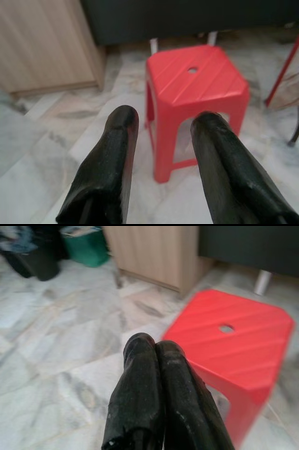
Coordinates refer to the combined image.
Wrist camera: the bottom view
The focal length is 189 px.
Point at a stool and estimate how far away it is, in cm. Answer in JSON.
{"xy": [238, 347], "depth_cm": 43.4}
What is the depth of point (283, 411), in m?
0.755
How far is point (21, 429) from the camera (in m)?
0.870
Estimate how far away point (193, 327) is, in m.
0.491
